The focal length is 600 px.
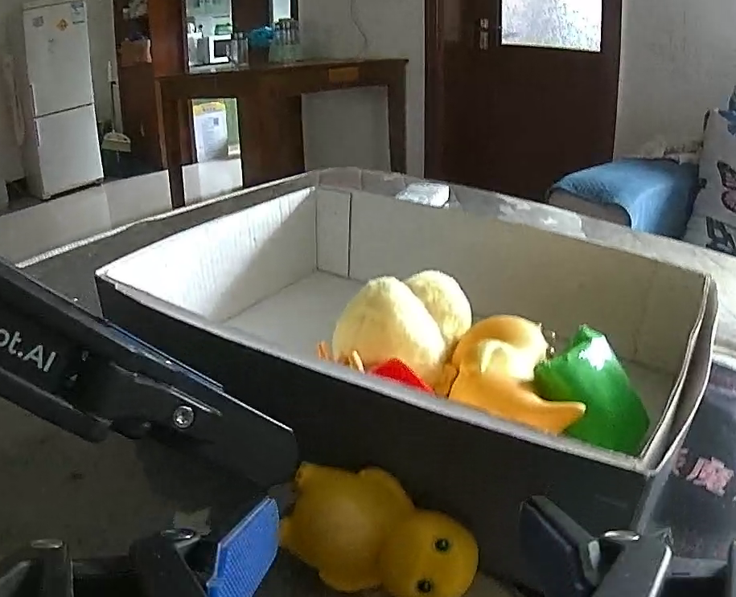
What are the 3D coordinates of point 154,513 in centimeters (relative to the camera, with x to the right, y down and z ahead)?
(-9.5, 9.2, 24.0)

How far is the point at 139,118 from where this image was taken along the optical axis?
3880 mm

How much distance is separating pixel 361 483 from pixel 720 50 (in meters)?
2.026

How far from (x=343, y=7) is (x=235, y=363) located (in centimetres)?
279.1

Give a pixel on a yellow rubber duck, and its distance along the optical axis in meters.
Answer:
(378, 537), 0.188 meters

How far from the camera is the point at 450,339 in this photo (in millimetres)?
289

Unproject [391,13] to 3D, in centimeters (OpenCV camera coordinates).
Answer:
(9.0, -128.9, 248.1)

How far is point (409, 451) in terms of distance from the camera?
20.1 cm

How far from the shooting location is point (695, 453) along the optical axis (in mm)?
265

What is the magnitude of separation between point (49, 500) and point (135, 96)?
4.208 metres

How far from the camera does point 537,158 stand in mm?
2406

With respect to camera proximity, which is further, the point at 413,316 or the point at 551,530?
the point at 413,316

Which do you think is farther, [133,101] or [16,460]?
[133,101]

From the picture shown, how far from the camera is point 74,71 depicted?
3.506 m

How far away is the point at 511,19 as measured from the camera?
92.84 inches

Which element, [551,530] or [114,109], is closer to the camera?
[551,530]

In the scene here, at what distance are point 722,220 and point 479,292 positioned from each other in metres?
1.326

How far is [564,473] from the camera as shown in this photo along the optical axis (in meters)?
0.169
